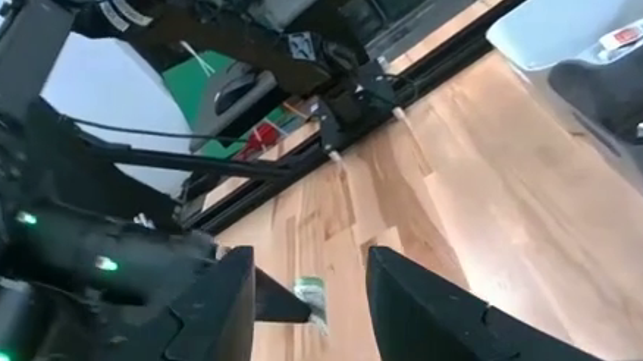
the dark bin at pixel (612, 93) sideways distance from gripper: Right by 25.2 centimetres
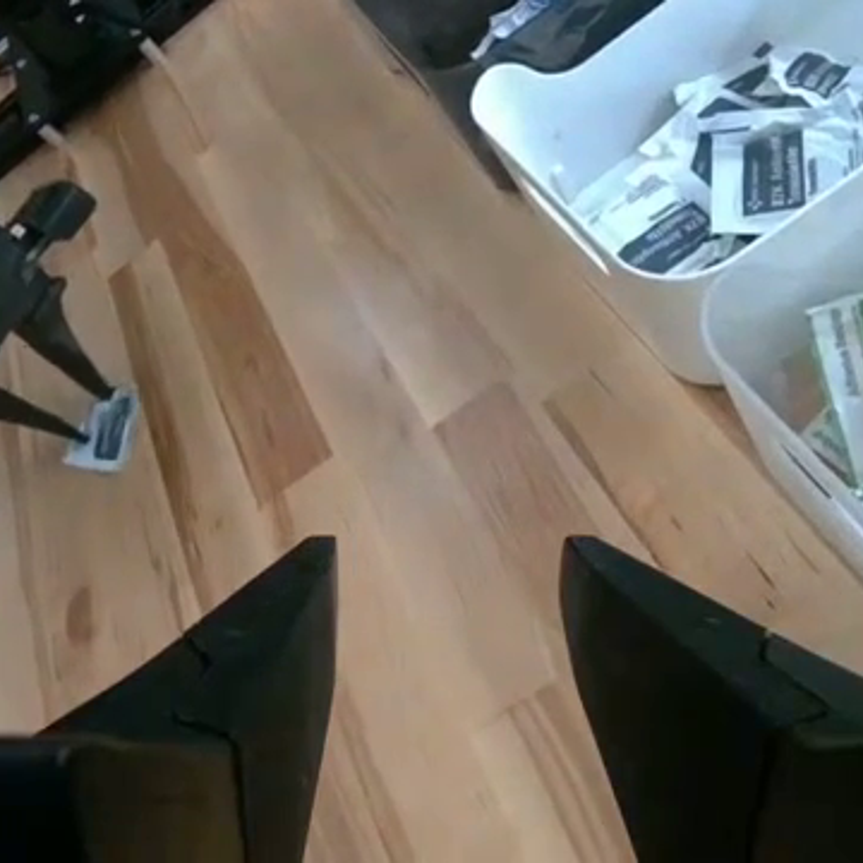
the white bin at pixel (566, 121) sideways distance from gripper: Right by 6.5 centimetres
